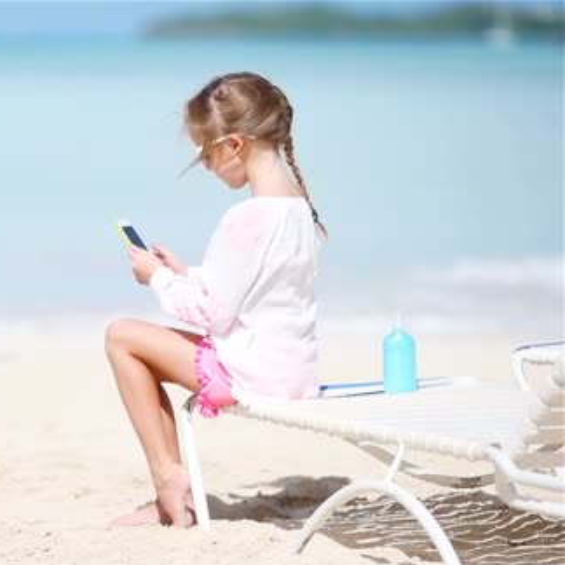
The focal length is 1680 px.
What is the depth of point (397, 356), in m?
4.918
